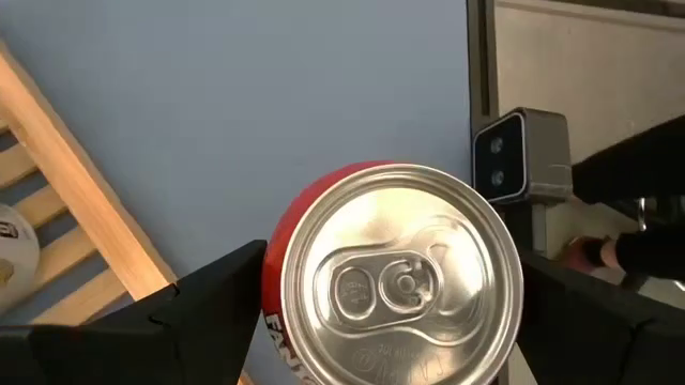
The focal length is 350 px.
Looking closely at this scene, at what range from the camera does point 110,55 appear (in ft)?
0.65

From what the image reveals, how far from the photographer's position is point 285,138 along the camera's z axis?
0.20 meters

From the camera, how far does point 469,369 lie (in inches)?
3.08

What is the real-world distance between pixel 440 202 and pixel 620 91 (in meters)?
1.25

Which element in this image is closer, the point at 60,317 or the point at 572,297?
the point at 572,297

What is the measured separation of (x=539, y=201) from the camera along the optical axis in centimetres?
16.6

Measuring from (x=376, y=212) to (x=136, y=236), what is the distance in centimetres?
13.1

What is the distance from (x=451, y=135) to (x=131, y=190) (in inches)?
7.50

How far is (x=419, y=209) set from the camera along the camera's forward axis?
84mm

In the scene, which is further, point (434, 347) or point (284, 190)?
point (284, 190)

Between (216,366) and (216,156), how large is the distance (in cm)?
14.1

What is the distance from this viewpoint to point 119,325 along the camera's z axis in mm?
57

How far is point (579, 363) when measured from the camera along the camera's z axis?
0.229 feet

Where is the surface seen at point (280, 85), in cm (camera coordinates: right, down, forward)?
(-3.9, -6.8, 21.2)

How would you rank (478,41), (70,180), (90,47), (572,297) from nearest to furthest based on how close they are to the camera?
1. (572,297)
2. (70,180)
3. (90,47)
4. (478,41)

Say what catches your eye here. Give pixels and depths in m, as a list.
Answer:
- red soda can (396, 283): 0.081 m

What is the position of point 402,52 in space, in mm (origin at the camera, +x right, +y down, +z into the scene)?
(39, -97, 232)

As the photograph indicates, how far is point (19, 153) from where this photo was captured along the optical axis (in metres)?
0.16
